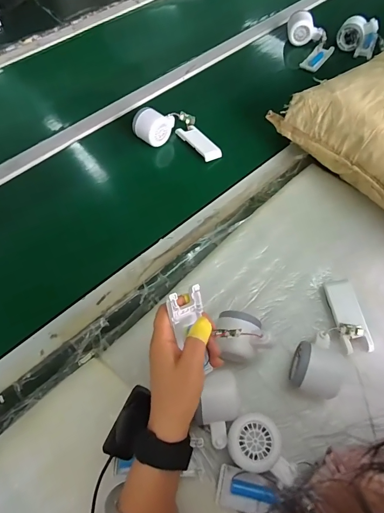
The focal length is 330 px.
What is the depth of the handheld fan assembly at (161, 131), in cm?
64.5
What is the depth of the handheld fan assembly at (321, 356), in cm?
44.9
